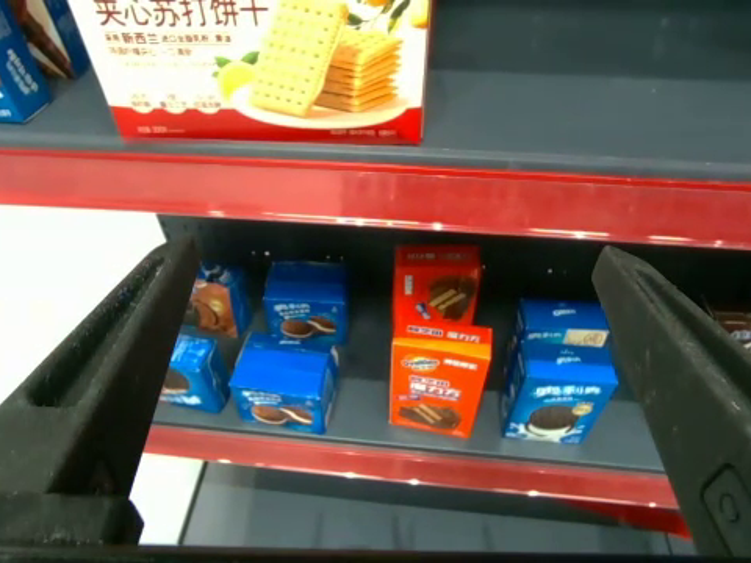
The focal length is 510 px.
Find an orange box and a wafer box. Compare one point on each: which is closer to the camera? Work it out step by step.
Orange box: pixel (440, 358), depth ≈ 61.9 cm
Wafer box: pixel (235, 69), depth ≈ 31.1 cm
Comparison: 31.1 < 61.9
Answer: wafer box
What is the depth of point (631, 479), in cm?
64.0
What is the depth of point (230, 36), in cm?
29.8
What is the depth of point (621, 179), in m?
0.320
